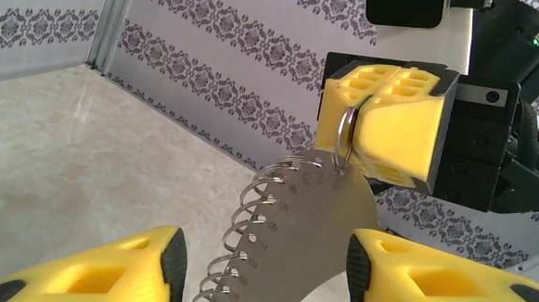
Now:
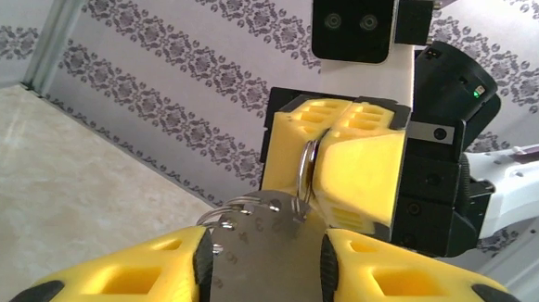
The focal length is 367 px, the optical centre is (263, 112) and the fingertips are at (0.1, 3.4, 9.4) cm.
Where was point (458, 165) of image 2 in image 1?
[509, 127]
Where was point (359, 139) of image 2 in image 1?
[397, 105]
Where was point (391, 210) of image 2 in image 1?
[428, 169]
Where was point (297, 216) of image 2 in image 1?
[337, 171]
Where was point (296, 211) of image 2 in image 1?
[336, 167]
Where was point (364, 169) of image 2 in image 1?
[401, 131]
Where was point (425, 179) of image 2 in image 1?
[473, 140]
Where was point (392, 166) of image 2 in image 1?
[430, 130]
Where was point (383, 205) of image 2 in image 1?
[420, 163]
